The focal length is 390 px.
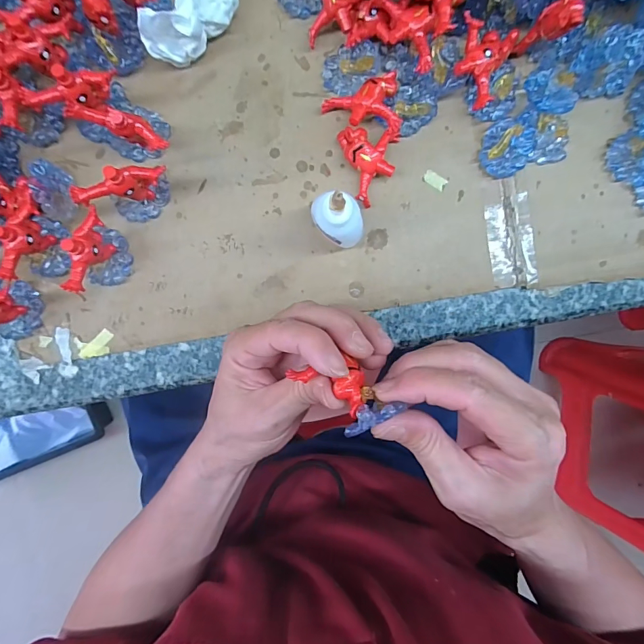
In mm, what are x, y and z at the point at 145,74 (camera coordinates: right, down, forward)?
(-116, -163, 260)

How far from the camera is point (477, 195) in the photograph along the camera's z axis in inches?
10.16

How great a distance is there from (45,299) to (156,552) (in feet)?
0.604

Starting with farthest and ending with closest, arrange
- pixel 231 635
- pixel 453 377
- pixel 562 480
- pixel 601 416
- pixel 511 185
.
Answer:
pixel 601 416 → pixel 562 480 → pixel 511 185 → pixel 231 635 → pixel 453 377

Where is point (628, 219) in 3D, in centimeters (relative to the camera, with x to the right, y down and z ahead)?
(20.0, -6.7, 25.7)

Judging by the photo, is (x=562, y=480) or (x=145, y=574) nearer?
(x=145, y=574)

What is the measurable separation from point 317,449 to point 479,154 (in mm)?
293

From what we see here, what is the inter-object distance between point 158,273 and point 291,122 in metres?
0.134

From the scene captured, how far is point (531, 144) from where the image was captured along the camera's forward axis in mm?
249

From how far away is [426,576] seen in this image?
220 mm

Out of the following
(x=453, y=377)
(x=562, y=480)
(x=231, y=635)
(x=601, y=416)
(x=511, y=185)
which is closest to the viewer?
(x=453, y=377)

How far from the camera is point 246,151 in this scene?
0.853ft

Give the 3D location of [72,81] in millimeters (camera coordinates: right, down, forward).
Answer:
(-137, -132, 217)

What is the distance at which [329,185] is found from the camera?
260mm

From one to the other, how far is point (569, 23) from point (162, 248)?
26.9 centimetres

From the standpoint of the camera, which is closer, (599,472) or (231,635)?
(231,635)

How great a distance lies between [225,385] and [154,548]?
13.4 centimetres

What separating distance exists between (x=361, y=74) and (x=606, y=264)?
201 millimetres

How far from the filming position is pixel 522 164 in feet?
0.823

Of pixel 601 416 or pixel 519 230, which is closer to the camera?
pixel 519 230

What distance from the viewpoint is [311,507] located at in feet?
1.122

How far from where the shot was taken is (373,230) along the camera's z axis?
262 mm

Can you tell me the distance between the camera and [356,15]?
243mm
